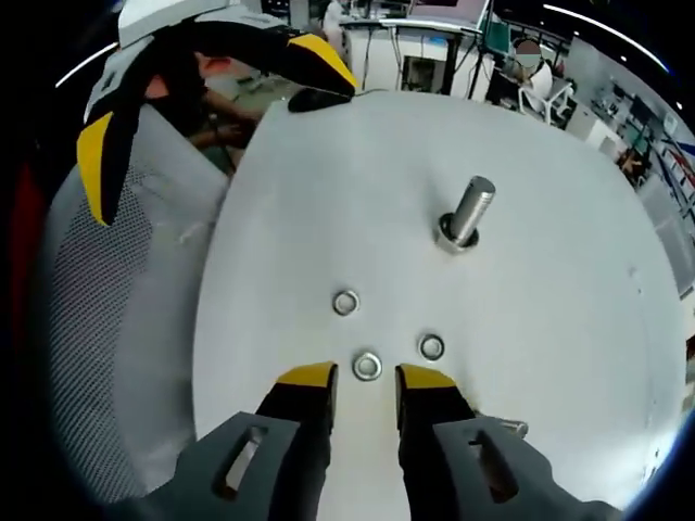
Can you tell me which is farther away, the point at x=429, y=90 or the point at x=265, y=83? The point at x=265, y=83
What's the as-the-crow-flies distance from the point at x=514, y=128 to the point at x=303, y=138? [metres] Around 0.387 m
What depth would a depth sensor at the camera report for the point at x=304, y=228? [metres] Around 0.190 m
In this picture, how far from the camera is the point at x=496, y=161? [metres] Around 0.243 m
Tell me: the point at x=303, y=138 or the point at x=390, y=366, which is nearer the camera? The point at x=390, y=366
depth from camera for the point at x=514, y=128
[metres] Around 0.308 m
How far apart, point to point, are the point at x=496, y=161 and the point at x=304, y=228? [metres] Around 0.260 m
